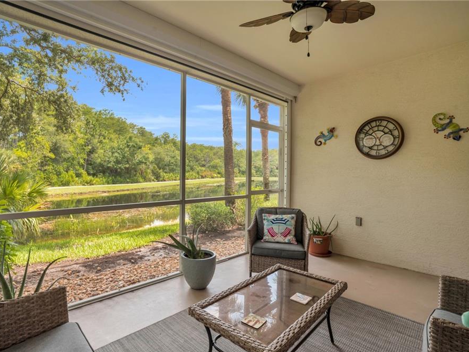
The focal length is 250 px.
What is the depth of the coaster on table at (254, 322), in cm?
144.9
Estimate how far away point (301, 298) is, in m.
1.708
